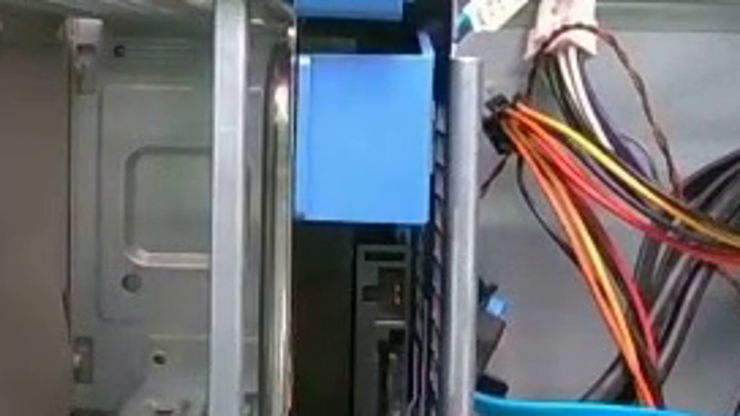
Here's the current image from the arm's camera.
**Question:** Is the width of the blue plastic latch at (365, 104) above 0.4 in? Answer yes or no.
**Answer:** yes

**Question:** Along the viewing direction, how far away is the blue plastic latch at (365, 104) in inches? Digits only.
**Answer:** 6.6

